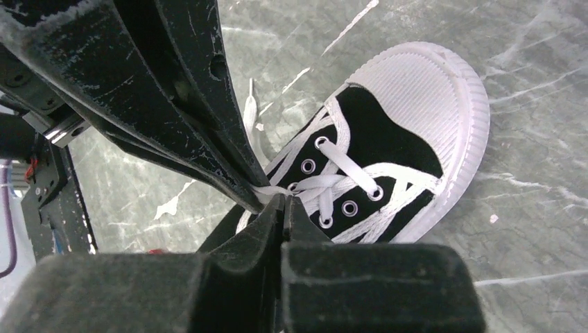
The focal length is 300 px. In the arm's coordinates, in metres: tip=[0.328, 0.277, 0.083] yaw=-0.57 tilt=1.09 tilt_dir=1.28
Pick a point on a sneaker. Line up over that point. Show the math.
Sneaker: pixel (378, 163)
Going straight down, the gripper lands at: (339, 205)
Error right in the image ≈ 0.039 m
Error up in the image ≈ 0.020 m
Image right, in the arm's axes = (cos(yaw), sin(yaw)) = (cos(-0.57), sin(-0.57)) = (0.842, -0.540)
Image up, in the arm's axes = (-sin(yaw), cos(yaw)) = (0.540, 0.842)
Move = error right · image right + error up · image up = 0.039 · (0.842, -0.540) + 0.020 · (0.540, 0.842) = (0.044, -0.004) m
New position = tip + move = (0.328, 0.277) + (0.044, -0.004) = (0.372, 0.273) m
Length of the move = √(0.044² + (-0.004)²) = 0.044 m
Lined up already (within 0.02 m)? 0.044 ≥ 0.02, so no
